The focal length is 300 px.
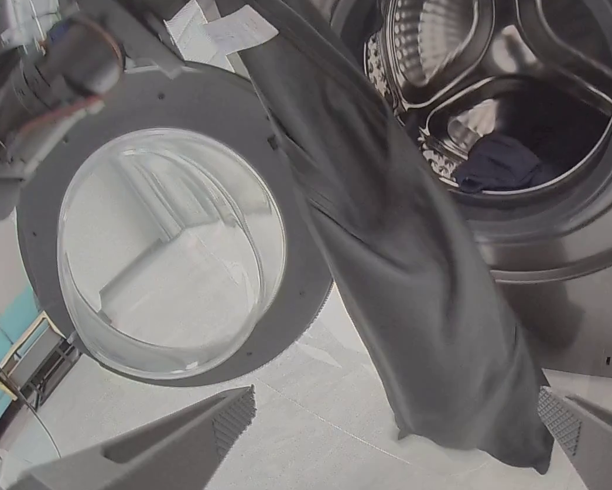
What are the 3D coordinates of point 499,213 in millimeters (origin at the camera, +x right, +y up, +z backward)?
(222, 37, -304)

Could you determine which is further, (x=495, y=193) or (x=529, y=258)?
(x=495, y=193)

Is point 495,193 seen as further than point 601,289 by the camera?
Yes

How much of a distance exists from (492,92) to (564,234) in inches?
13.23

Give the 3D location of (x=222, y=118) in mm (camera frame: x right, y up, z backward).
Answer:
(-102, 144, -344)

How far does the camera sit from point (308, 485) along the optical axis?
495 mm

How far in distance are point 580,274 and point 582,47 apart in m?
0.357

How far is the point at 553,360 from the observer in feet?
1.166

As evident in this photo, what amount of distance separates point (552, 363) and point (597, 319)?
15.0cm

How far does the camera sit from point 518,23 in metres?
0.317

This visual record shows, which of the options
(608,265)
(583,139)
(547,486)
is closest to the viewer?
(608,265)

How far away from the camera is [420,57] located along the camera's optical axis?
49.9 centimetres

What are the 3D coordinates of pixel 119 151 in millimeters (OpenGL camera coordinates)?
(-223, 105, -336)

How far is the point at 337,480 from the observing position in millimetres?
472

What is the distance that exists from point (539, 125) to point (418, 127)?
0.249m

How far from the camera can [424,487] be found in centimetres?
37.6

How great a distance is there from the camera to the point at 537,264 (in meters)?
0.281

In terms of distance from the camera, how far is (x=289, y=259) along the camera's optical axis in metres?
0.416

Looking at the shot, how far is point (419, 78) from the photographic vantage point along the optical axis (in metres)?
0.529

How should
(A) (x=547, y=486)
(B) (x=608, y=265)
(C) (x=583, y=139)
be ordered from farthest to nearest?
(C) (x=583, y=139)
(A) (x=547, y=486)
(B) (x=608, y=265)

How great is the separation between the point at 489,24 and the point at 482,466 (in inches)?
27.65

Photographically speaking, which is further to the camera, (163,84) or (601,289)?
(163,84)

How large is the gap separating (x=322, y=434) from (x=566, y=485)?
45.2 cm
